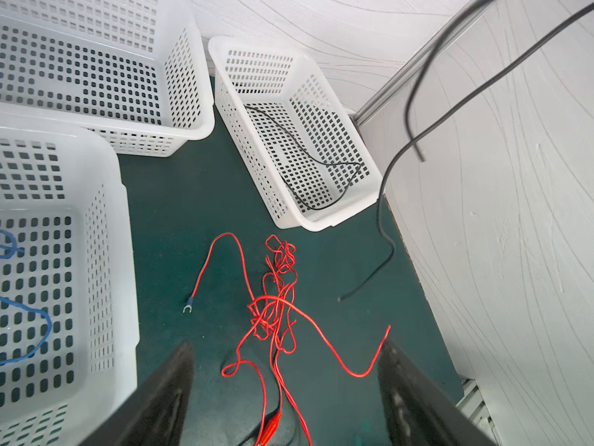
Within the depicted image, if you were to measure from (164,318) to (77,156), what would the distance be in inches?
7.75

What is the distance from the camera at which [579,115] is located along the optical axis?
470mm

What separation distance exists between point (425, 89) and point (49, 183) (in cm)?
78.9

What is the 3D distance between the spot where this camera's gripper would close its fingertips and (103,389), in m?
0.21

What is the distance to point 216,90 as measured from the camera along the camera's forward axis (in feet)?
1.45

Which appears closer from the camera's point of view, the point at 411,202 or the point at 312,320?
the point at 312,320

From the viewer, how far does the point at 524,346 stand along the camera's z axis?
555 millimetres

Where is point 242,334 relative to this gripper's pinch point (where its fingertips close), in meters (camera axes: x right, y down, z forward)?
(-0.072, 0.100, 0.263)

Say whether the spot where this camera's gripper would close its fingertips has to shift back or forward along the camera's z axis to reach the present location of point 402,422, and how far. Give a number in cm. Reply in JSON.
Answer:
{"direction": "back", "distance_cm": 1.7}

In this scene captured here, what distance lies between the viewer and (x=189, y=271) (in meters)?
0.34

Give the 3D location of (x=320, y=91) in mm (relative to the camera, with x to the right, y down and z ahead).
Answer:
(52, -273, 550)

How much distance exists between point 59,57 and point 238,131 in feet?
0.89

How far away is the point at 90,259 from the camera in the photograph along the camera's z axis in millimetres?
261

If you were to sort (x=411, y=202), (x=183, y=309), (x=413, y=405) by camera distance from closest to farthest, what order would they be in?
(x=413, y=405) < (x=183, y=309) < (x=411, y=202)

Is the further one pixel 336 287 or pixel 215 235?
pixel 336 287

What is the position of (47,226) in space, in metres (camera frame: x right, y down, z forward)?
(-0.284, 0.003, 0.270)

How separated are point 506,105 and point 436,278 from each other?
15.64 inches

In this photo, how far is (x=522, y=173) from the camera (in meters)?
0.53

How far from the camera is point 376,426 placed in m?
0.43

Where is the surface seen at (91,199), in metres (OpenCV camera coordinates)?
(-0.225, -0.025, 0.261)

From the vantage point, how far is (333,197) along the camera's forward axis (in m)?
0.57

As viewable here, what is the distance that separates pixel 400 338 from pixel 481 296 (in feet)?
0.76

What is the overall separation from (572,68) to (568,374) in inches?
20.84

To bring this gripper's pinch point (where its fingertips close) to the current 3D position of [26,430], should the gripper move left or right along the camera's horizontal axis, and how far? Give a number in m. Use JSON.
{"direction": "left", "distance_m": 0.211}

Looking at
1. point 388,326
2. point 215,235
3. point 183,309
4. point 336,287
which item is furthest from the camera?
point 388,326

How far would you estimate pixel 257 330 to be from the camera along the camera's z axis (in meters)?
0.37

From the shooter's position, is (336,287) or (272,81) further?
(272,81)
